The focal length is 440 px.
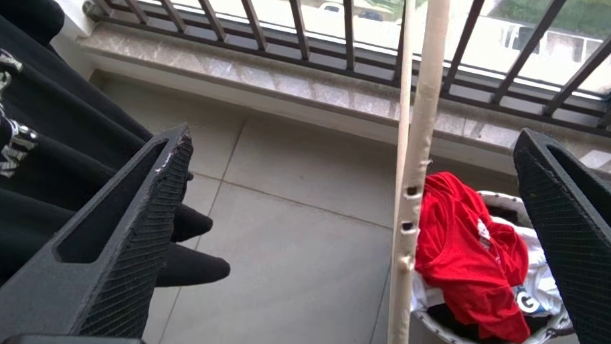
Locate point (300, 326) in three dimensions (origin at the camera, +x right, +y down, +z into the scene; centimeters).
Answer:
(-1.5, 46.0, 131.3)

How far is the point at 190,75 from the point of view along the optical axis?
1.306 m

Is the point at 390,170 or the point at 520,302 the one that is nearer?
the point at 520,302

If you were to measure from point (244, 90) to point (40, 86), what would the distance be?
888 mm

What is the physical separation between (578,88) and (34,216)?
1.115 meters

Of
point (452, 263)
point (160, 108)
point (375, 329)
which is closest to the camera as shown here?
point (452, 263)

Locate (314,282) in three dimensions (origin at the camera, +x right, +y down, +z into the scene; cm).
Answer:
(2.5, 33.5, 133.8)

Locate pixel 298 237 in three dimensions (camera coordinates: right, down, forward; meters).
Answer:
(-0.022, 0.204, 1.376)

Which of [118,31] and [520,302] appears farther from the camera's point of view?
[118,31]

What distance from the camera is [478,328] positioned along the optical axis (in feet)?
3.066

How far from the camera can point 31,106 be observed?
43.6cm

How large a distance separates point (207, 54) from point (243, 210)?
0.499 m

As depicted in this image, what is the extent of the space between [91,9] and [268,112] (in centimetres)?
62.9

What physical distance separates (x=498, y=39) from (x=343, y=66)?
0.387 meters

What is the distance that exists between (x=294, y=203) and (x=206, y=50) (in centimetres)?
54.0

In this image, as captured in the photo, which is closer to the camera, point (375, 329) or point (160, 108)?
point (375, 329)

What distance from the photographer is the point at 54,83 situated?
1.527 ft

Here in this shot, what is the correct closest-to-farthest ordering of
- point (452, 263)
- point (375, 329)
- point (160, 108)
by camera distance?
point (452, 263) < point (375, 329) < point (160, 108)

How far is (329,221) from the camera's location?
1.374 metres

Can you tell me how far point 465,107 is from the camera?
3.707 ft

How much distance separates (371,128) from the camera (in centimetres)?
126.4

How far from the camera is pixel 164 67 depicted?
1.320 meters

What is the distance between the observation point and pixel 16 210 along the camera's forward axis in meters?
0.353
